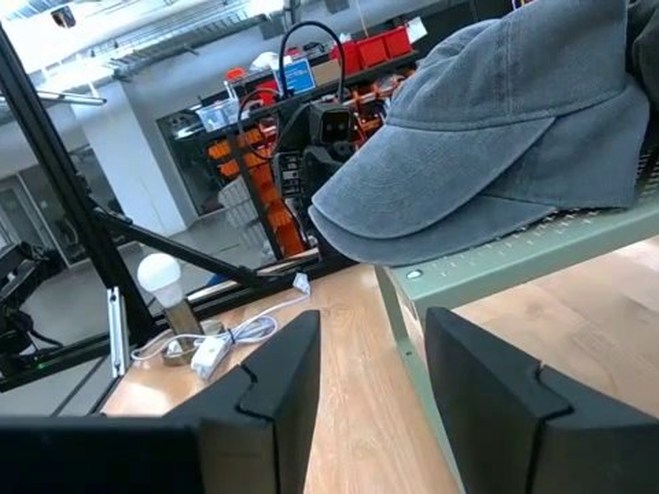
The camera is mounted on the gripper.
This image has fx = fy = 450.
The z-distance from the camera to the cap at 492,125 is 9.6 in.
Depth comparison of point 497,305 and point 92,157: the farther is point 92,157.
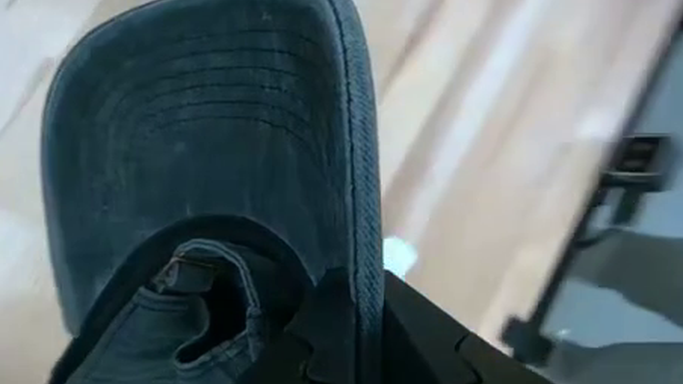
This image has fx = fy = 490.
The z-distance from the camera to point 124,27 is 6.5 in.
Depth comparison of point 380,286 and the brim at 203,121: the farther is the brim at 203,121.
